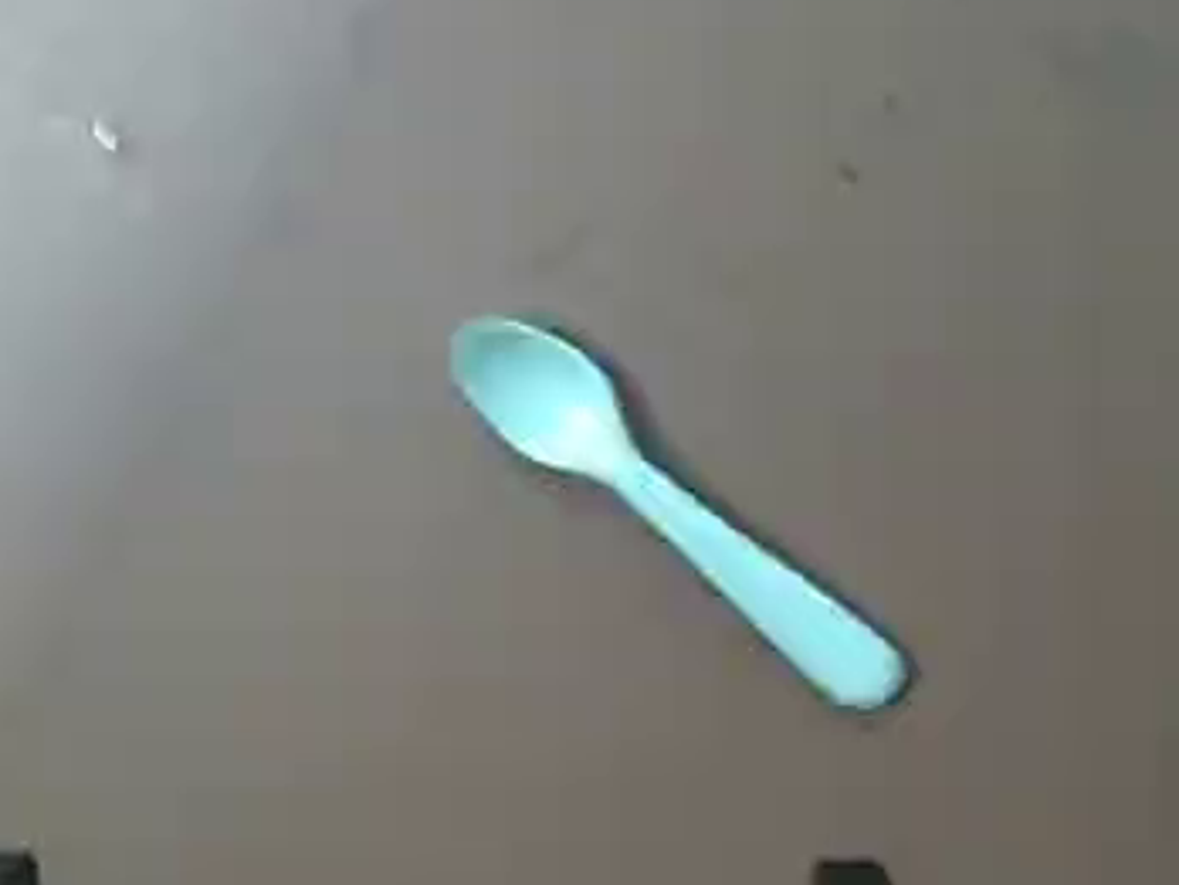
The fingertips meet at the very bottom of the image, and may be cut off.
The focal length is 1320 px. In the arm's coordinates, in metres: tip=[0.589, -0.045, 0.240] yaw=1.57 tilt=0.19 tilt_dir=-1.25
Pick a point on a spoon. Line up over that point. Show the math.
Spoon: at (530, 388)
Spot straight below the gripper: (625, 460)
Gap right in the image ≈ -0.028 m
Gap up in the image ≈ 0.021 m
Image right, in the arm's axes = (cos(yaw), sin(yaw)) = (cos(1.57), sin(1.57)) = (0.001, 1.000)
Image up, in the arm's axes = (-sin(yaw), cos(yaw)) = (-1.000, 0.001)
Move = gap right × image right + gap up × image up = -0.028 × (0.001, 1.000) + 0.021 × (-1.000, 0.001) = (-0.021, -0.028) m
New position = tip + move = (0.589, -0.045) + (-0.021, -0.028) = (0.568, -0.073) m
Length of the move = √((-0.021)² + (-0.028)²) = 0.035 m
Lined up before moving (within 0.02 m)? 0.035 ≥ 0.02, so no
